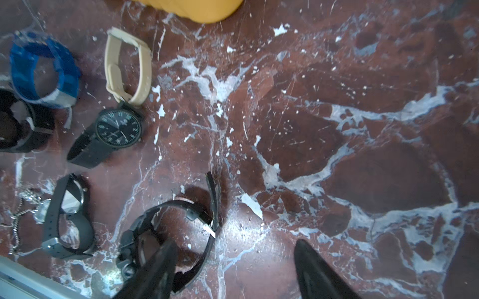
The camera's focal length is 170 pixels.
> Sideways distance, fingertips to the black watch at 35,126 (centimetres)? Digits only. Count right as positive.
-23
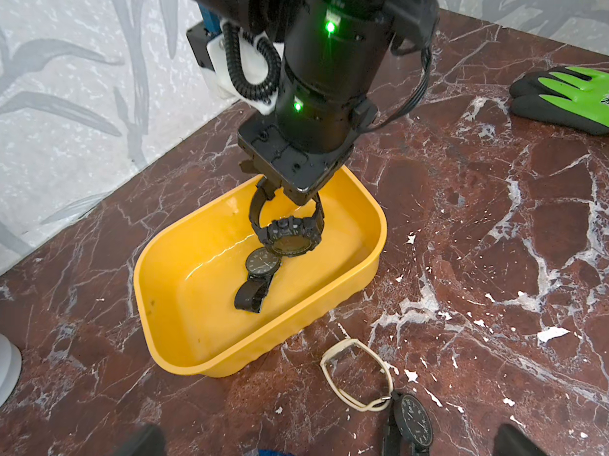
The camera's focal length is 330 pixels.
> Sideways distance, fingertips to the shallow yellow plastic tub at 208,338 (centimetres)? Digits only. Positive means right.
-13
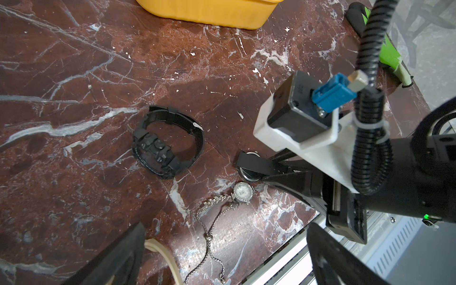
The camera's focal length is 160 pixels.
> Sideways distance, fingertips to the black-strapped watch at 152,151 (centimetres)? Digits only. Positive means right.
-7
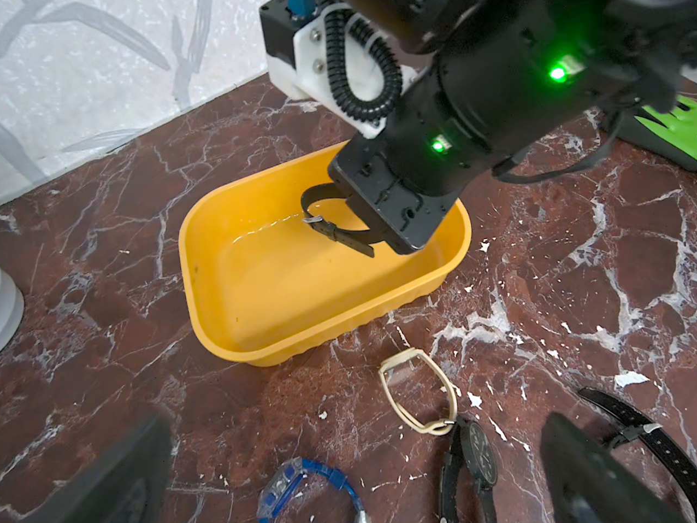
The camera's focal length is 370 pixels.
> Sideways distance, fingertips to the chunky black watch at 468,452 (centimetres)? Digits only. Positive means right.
8
